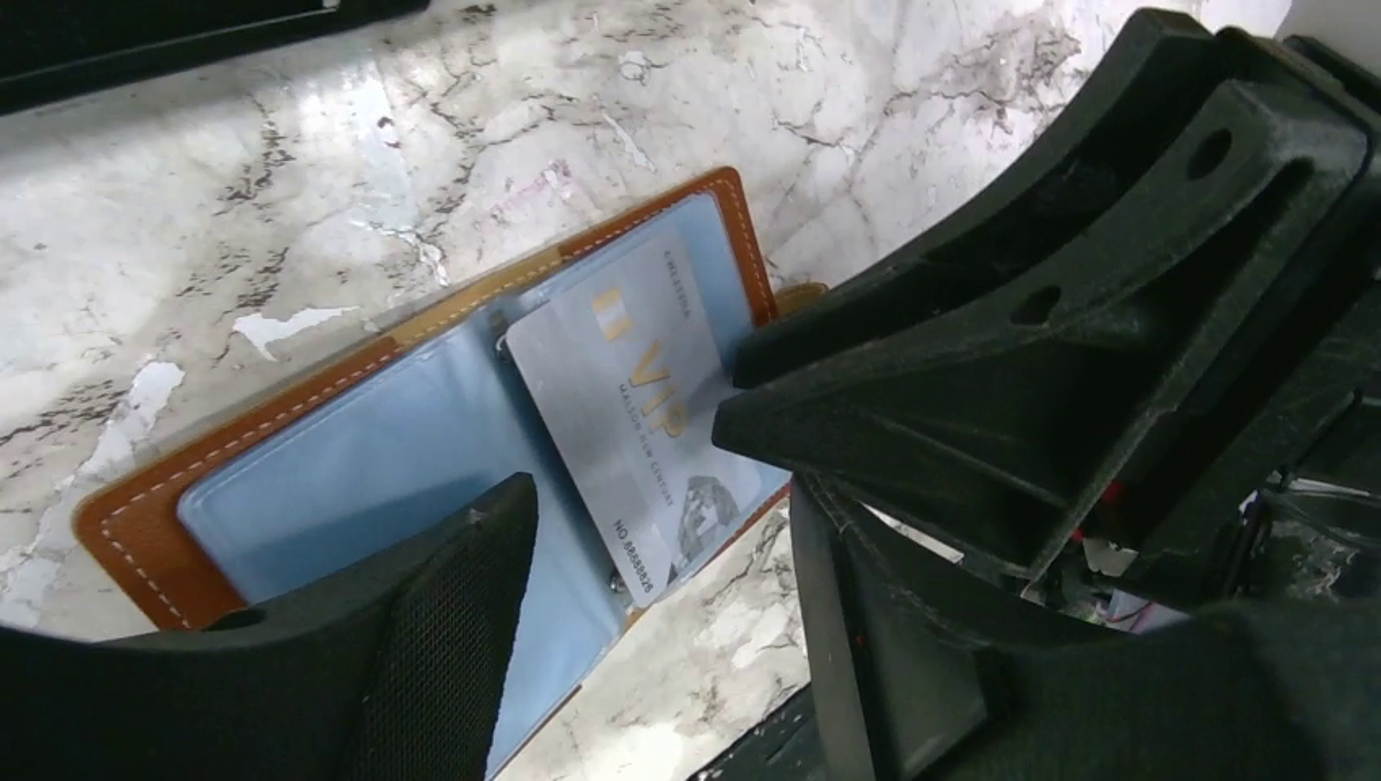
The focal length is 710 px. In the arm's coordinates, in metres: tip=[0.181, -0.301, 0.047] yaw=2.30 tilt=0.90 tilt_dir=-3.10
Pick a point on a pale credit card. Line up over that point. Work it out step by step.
Pale credit card: pixel (616, 353)
Going straight down, the gripper lands at: (600, 459)
Offset right in the image ≈ 0.006 m
Offset up in the image ≈ 0.024 m
Image right, in the arm's axes = (cos(yaw), sin(yaw)) = (cos(2.30), sin(2.30)) = (-0.666, 0.746)
Image up, in the arm's axes = (-sin(yaw), cos(yaw)) = (-0.746, -0.666)
Move = offset right × image right + offset up × image up = 0.006 × (-0.666, 0.746) + 0.024 × (-0.746, -0.666) = (-0.022, -0.012) m
Goal = tip + move = (0.181, -0.301) + (-0.022, -0.012) = (0.159, -0.313) m
Length of the move = √((-0.022)² + (-0.012)²) = 0.025 m
Already lined up (within 0.02 m)? 0.025 ≥ 0.02, so no
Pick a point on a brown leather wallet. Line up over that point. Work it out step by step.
Brown leather wallet: pixel (131, 532)
Going straight down, the gripper lands at: (600, 459)
Offset right in the image ≈ -0.087 m
Offset up in the image ≈ 0.004 m
Image right, in the arm's axes = (cos(yaw), sin(yaw)) = (cos(2.30), sin(2.30)) = (-0.666, 0.746)
Image up, in the arm's axes = (-sin(yaw), cos(yaw)) = (-0.746, -0.666)
Move = offset right × image right + offset up × image up = -0.087 × (-0.666, 0.746) + 0.004 × (-0.746, -0.666) = (0.055, -0.068) m
Goal = tip + move = (0.181, -0.301) + (0.055, -0.068) = (0.236, -0.369) m
Length of the move = √(0.055² + (-0.068)²) = 0.087 m
Already lined up (within 0.02 m)? 0.087 ≥ 0.02, so no
